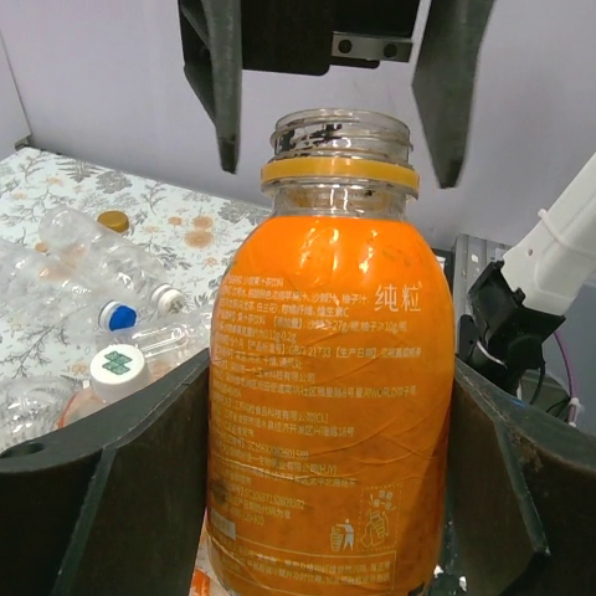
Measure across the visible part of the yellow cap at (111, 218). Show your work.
True size ~ 4.3 cm
Endpoints: (100, 214), (128, 225)
Apparent size = sqrt((128 - 100)**2 + (225 - 214)**2) = 30 px
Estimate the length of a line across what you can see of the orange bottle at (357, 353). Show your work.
True size ~ 5.6 cm
Endpoints: (212, 350), (453, 356)
Apparent size = sqrt((453 - 212)**2 + (356 - 350)**2) = 241 px
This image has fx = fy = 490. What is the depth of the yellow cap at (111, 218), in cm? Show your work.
Distance from the camera = focal length * true size / apparent size = 490 * 4.3 / 30 = 70.2 cm
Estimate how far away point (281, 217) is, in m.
0.113
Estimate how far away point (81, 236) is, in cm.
64.8
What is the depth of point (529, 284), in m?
0.446
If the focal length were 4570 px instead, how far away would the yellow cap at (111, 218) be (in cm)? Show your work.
Distance from the camera = focal length * true size / apparent size = 4570 * 4.3 / 30 = 655.0 cm
